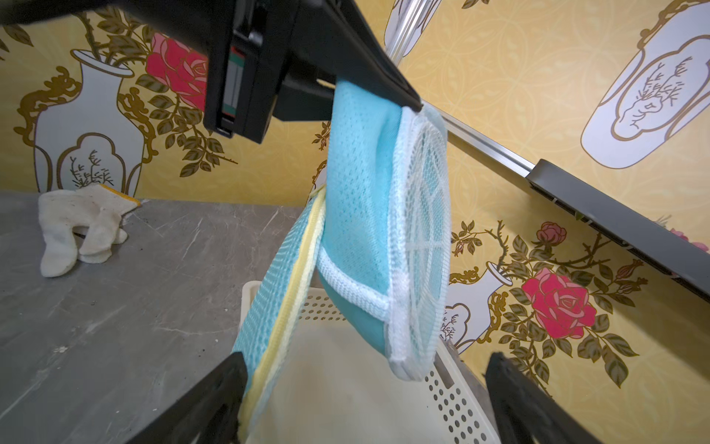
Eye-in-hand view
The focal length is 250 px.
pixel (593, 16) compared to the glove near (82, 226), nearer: the glove near (82, 226)
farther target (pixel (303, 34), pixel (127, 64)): pixel (127, 64)
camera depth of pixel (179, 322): 34.6 centimeters
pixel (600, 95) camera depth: 45.9 centimeters
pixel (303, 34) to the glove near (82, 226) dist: 48.1 centimeters
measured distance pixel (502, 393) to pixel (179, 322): 40.7 centimeters
